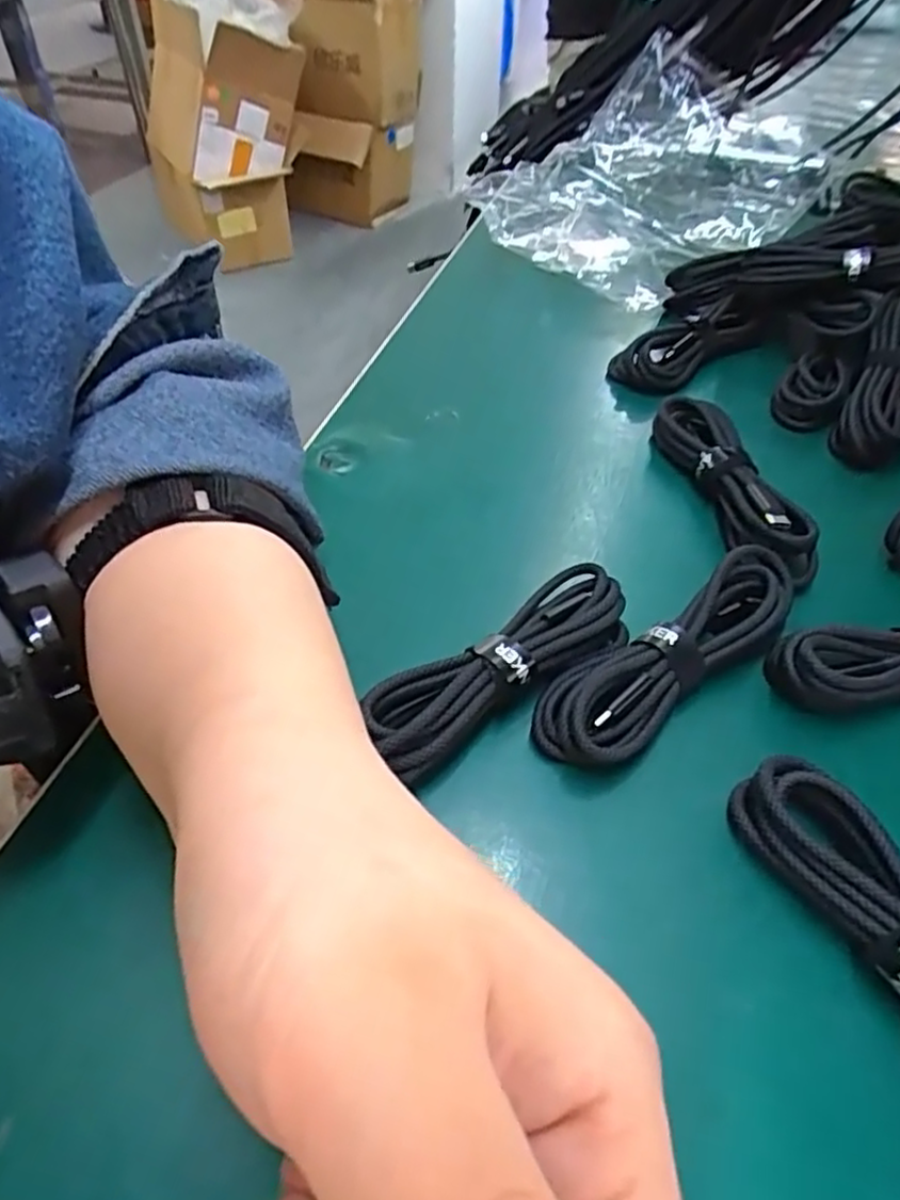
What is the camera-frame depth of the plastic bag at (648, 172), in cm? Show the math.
Edges: (467, 198), (829, 163)
True size across the line of sight ≈ 26.4 cm
Size in pixels = √((829 − 467)² + (198 − 163)²) = 364 px
Focal length ≈ 730 px
Distance = focal length × true size / size in pixels = 730 × 26.4 / 364 = 52.9 cm
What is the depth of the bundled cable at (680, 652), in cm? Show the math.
Edges: (542, 755), (790, 574)
True size across the line of sight ≈ 10.8 cm
Size in pixels = √((790 − 542)² + (755 − 574)²) = 307 px
Distance = focal length × true size / size in pixels = 730 × 10.8 / 307 = 25.7 cm
